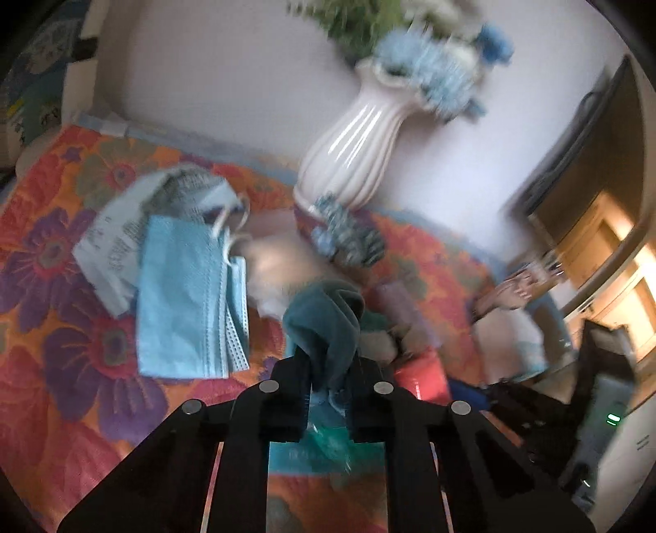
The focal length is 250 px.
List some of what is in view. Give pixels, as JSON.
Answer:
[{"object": "dark teal cloth", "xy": [328, 320]}]

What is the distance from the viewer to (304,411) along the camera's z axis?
2.86 inches

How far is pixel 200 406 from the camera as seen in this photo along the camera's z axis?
0.216ft

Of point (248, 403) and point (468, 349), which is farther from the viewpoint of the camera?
point (468, 349)

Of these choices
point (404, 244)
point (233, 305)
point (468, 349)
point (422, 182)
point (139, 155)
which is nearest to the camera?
point (233, 305)

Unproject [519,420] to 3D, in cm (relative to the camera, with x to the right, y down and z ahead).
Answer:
(14.8, 11.2, 12.5)

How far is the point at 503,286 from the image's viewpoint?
0.286 m

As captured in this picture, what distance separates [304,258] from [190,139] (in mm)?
245

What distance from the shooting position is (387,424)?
67mm

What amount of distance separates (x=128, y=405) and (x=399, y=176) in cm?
43.4

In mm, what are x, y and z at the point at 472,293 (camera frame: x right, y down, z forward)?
(231, 30, 351)

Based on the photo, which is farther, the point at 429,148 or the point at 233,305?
the point at 429,148

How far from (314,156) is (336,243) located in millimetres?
114

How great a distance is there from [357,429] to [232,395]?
8.9 centimetres

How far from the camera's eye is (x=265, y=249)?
0.500ft

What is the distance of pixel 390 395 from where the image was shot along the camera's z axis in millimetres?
74

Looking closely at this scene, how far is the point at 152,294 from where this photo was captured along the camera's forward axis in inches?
4.35

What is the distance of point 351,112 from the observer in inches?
7.84
